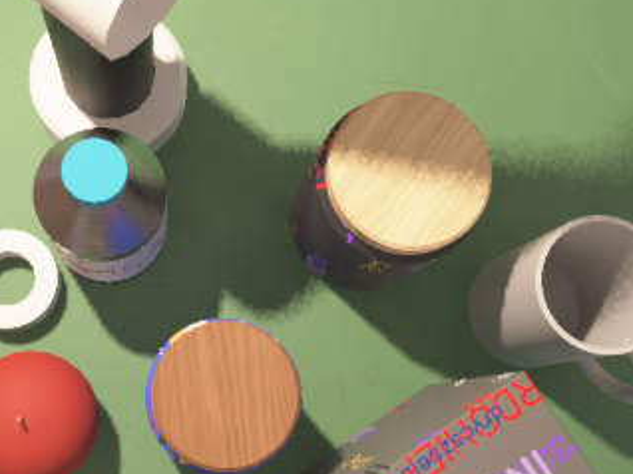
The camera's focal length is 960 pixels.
How much distance separates the camera from the bottle at pixel (102, 204)? Roughly is fine. Reply in plain English. The bottle at pixel (102, 204) is at a depth of 44 cm.
Which object has the greater depth, the mug at pixel (586, 295) or the jar at pixel (223, 397)? Reply in plain English. Of the pair the mug at pixel (586, 295) and the jar at pixel (223, 397), the one farther out is the mug.
What depth would a depth sensor at the camera report for pixel (76, 124)? Roughly is fine. Reply in plain English. Measured from the camera, pixel (76, 124) is 54 cm away.
Depth estimate for pixel (464, 393), please. Roughly is fine. Reply in plain English. The depth of pixel (464, 393) is 47 cm.
please estimate depth for pixel (46, 279)
Roughly is fine. Reply in plain English. The z-distance from the camera to pixel (46, 279) is 54 cm.
depth of pixel (602, 385)
Roughly is fine. Reply in plain English. The photo places pixel (602, 385) at a depth of 57 cm.
Could you tell me how far apart the jar at pixel (223, 397) and the mug at pixel (586, 295) really are? Roughly is fine. Reply in plain English. Measured in 3D, the distance from the jar at pixel (223, 397) to the mug at pixel (586, 295) is 26 cm.
